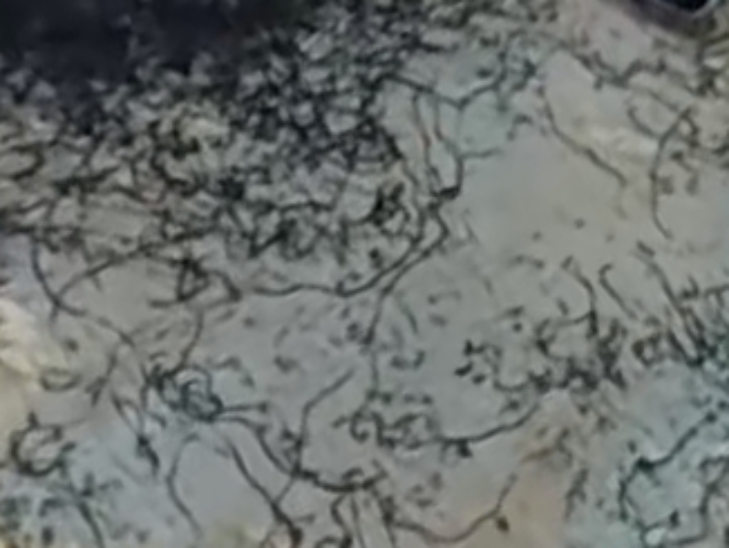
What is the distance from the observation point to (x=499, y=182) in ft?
1.86

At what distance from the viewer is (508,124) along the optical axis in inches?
23.21

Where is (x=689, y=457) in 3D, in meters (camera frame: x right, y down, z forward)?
(0.111, 0.062, 0.483)

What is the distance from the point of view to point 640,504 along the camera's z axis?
18.54 inches

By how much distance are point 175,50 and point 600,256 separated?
20.2 centimetres

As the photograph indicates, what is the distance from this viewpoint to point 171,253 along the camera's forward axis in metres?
0.54

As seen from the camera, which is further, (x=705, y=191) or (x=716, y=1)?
(x=716, y=1)

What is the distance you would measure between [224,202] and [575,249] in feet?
0.45

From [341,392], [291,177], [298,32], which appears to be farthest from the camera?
[298,32]

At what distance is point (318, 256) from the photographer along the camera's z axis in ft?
1.77

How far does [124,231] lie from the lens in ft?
1.79

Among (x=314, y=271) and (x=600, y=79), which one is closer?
(x=314, y=271)

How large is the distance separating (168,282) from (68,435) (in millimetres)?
70

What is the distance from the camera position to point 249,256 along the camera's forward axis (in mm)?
540

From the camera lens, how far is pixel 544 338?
0.52m

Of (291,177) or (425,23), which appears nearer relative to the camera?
(291,177)

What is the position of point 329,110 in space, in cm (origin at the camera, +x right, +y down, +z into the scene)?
(-1.4, -6.7, 59.0)

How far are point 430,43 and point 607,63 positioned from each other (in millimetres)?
77

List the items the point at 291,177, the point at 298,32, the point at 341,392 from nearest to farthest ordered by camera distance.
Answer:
the point at 341,392, the point at 291,177, the point at 298,32

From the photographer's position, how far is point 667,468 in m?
0.48

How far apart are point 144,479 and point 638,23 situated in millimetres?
304

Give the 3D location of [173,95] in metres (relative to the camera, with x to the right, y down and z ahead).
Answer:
(-0.078, -0.074, 0.595)

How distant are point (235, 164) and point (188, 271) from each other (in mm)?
59
